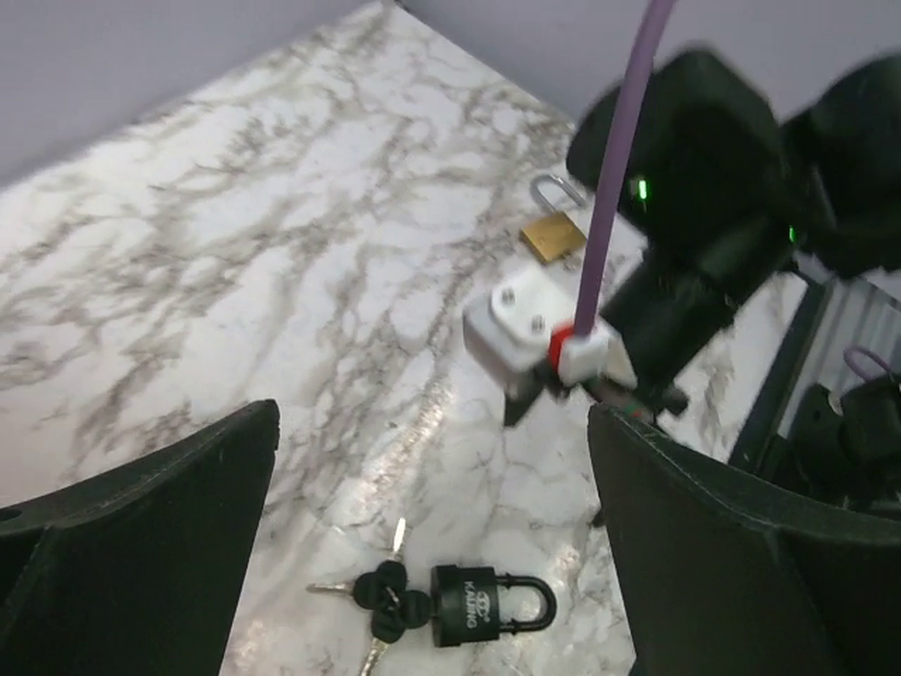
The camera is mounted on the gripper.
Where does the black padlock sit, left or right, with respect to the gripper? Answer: Right
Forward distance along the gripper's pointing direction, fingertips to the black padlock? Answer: 4.1 cm
